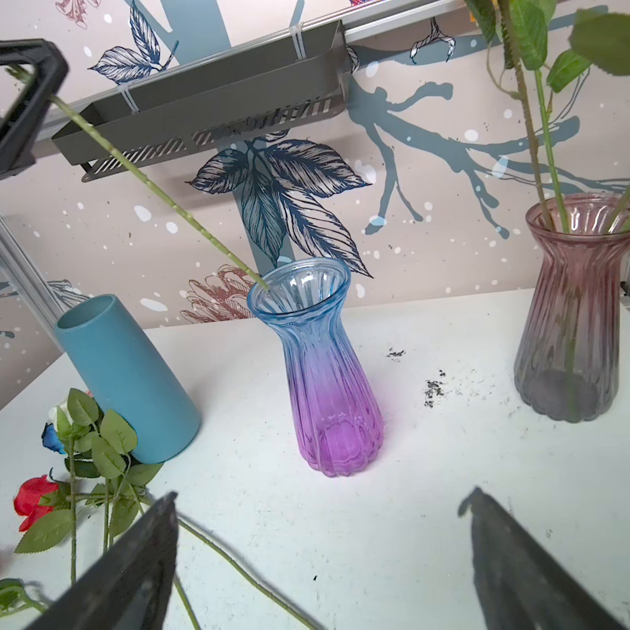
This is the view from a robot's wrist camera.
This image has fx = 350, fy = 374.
With the picture turned half a revolution, where would the gripper lie relative to the blue cylinder vase, left or right?
=> left
After a quarter turn to the right, which edge would the blue cylinder vase be closer to, the bottom or top?
=> top
